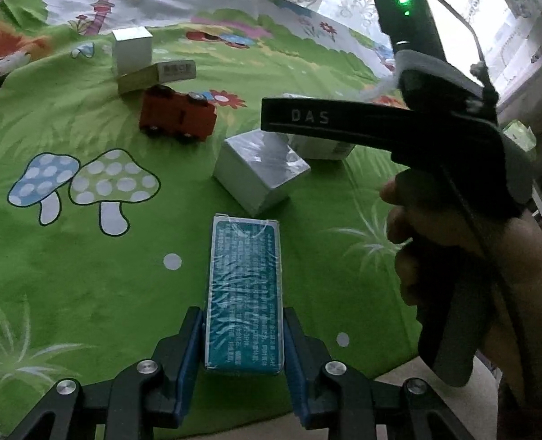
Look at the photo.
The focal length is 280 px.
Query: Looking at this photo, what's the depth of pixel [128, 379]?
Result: ~6.0 cm
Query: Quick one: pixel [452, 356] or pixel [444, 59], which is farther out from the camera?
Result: Pixel [452, 356]
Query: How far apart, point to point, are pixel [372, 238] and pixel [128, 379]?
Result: ~19.7 cm
